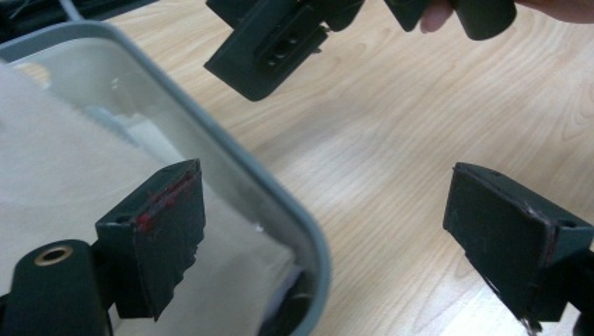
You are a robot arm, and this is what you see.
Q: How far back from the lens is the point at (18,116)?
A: Around 7.1 in
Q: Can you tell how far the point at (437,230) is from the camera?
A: Around 9.0 in
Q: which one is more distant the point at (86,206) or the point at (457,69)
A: The point at (457,69)
